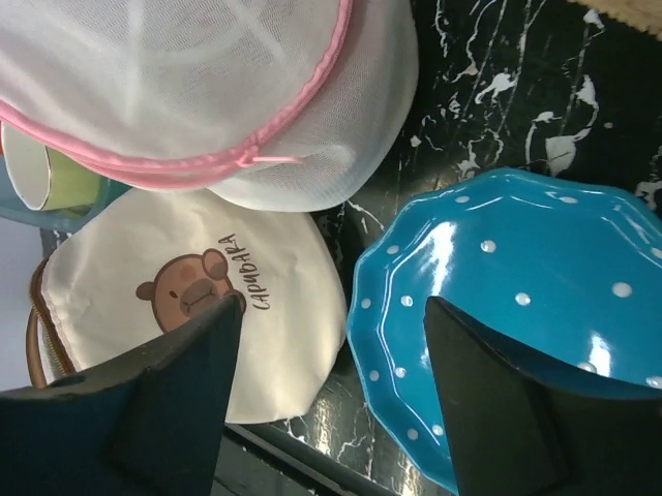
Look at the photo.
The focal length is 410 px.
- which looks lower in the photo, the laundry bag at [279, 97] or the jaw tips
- The jaw tips.
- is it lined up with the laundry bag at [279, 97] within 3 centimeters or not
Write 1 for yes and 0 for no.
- 0
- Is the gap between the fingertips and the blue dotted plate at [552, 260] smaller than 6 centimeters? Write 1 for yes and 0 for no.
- 0
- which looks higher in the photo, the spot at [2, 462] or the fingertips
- The fingertips.
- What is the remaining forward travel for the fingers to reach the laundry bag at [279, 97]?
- About 68 millimeters.
